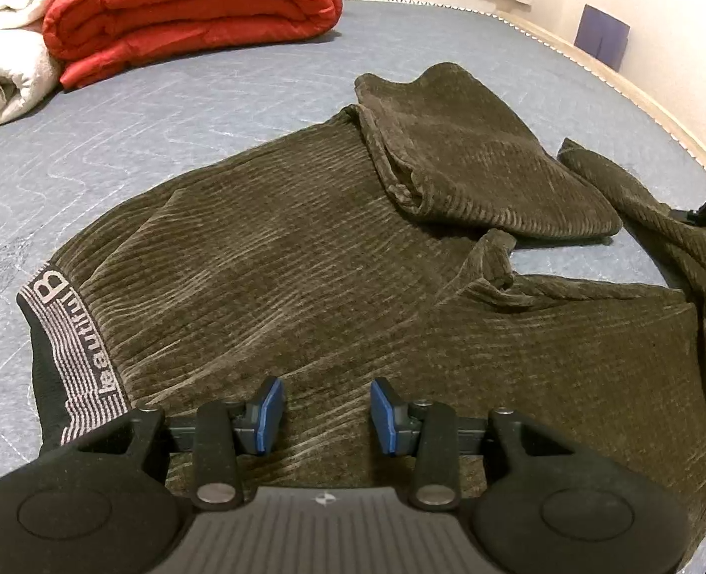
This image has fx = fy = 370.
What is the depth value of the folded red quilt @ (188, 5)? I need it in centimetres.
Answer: 50.9 cm.
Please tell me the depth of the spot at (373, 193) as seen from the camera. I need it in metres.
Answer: 0.332 m.
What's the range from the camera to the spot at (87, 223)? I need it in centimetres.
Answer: 29.6 cm.
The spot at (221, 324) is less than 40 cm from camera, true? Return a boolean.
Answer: True
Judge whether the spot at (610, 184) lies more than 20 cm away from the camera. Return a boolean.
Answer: True
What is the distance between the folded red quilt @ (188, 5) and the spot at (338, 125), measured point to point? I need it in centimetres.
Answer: 46.7 cm.
